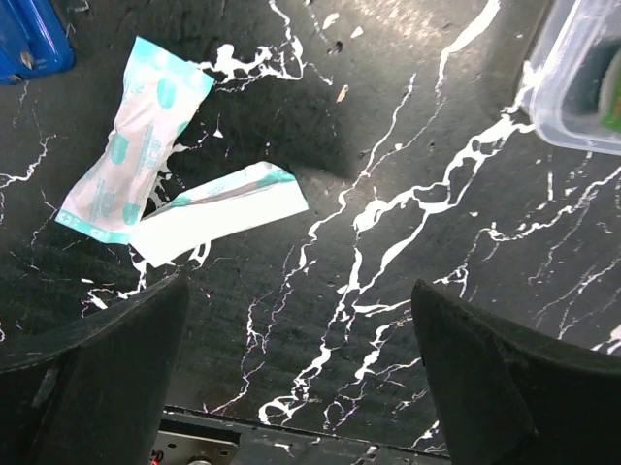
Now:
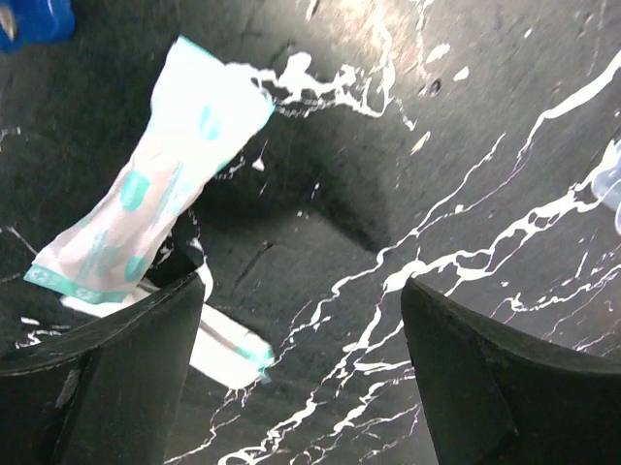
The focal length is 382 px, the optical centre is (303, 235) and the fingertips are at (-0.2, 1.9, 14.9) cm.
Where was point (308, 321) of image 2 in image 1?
[297, 265]
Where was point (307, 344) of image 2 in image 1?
[303, 288]
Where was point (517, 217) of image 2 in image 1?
[459, 147]
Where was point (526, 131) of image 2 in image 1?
[434, 68]
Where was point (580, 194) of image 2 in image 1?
[516, 116]
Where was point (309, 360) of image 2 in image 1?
[309, 304]
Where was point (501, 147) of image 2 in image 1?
[417, 86]
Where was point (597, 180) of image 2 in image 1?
[530, 100]
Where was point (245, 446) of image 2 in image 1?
[277, 394]
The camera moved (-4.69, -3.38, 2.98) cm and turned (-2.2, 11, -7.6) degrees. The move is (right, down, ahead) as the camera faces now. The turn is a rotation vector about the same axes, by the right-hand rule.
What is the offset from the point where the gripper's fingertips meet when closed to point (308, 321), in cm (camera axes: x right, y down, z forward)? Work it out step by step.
Same point in image 1: (297, 265)
Lens distortion: small
Without the rotation = (297, 265) rotated by (2.2, -11, 7.6) degrees = (220, 245)
Parallax in x = 220 - 308 = -88 px
Pixels from centre = 220 - 303 = -83 px
Depth = (focal length × move right - pixels from centre × move ahead) / parallax = (382 × (-4.69) - (-83) × 2.98) / (-88) = (-1791.58 - (-247.34)) / (-88) = -1544.24 / (-88) = 17.5 cm
Right of the camera = (x - centre x) × depth / focal length = (308 - 303) × 17.5 / 382 = 0.2 cm
Down from the camera = (y - centre y) × depth / focal length = (321 - 235) × 17.5 / 382 = 3.9 cm
From the fingertips = (right, down, depth) - fingertips = (0.2, 3.9, 17.5) - (-0.2, 1.9, 14.9) = (0.4, 2.0, 2.6) cm
Between the fingers? no
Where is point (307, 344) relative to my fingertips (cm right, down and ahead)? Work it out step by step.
Same point in image 1: (303, 288)
Lens distortion: small
Without the rotation = (303, 288) rotated by (2.2, -11, 7.6) degrees = (223, 269)
Parallax in x = 223 - 307 = -84 px
Pixels from centre = 223 - 303 = -80 px
Depth = (focal length × move right - pixels from centre × move ahead) / parallax = (382 × (-4.69) - (-80) × 2.98) / (-84) = (-1791.58 - (-238.4)) / (-84) = -1553.18 / (-84) = 18.5 cm
Right of the camera = (x - centre x) × depth / focal length = (307 - 303) × 18.5 / 382 = 0.2 cm
Down from the camera = (y - centre y) × depth / focal length = (344 - 235) × 18.5 / 382 = 5.3 cm
From the fingertips = (right, down, depth) - fingertips = (0.2, 5.3, 18.5) - (-0.2, 1.9, 14.9) = (0.4, 3.4, 3.6) cm
Between the fingers? no
